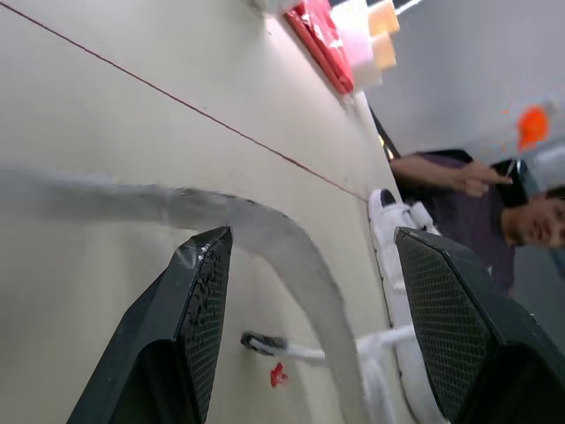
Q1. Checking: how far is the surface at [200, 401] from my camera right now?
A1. Looks like 0.068 metres.

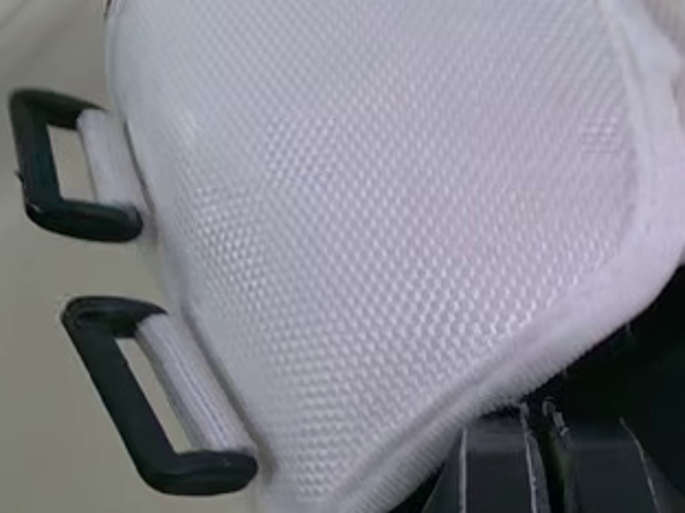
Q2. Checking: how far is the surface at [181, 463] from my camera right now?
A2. Looks like 0.101 metres.

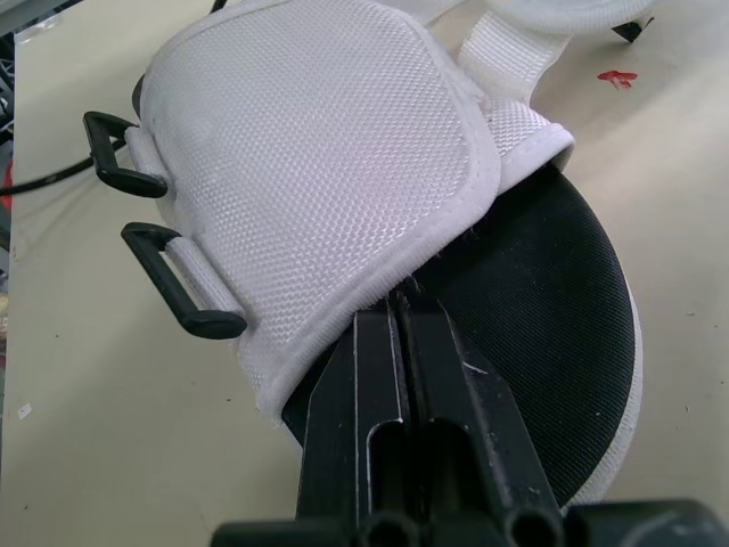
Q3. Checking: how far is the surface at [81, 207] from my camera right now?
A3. Looks like 0.204 metres.

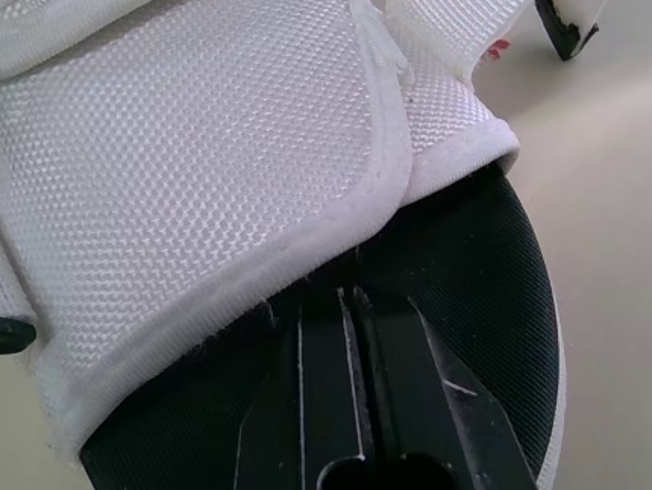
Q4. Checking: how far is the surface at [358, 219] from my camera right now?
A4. Looks like 0.080 metres.

